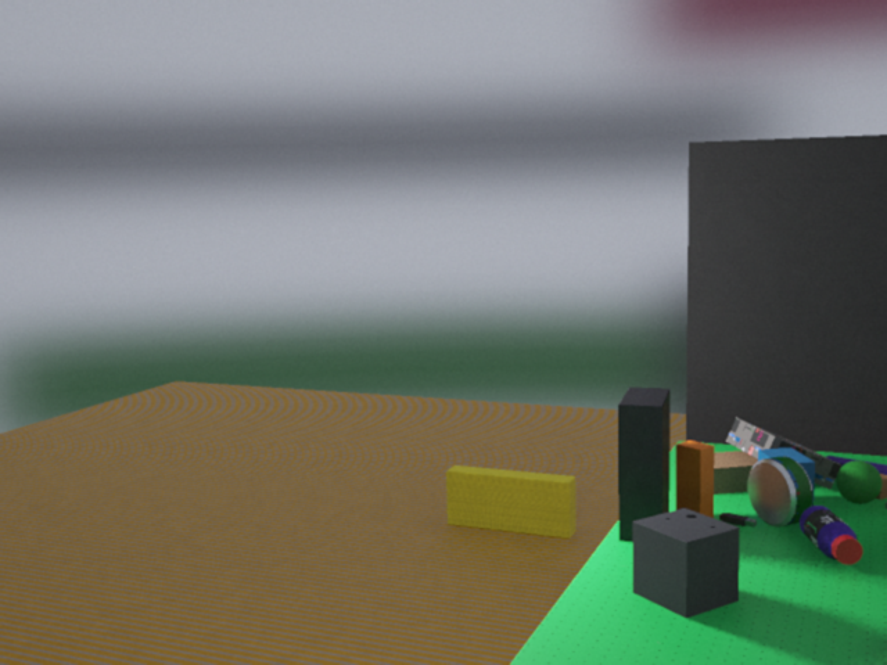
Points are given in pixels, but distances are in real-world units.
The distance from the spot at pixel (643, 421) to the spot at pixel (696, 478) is 14 cm.
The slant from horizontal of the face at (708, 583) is 90 degrees.
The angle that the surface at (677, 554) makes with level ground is 90 degrees.
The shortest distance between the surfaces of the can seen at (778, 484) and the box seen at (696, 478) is 5 cm.
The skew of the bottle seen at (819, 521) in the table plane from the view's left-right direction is 90 degrees.
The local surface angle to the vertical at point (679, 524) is 89 degrees.
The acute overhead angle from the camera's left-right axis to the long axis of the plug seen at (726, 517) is 45 degrees.
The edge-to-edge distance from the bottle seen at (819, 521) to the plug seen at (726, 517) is 6 cm.
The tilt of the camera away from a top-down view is 82 degrees.
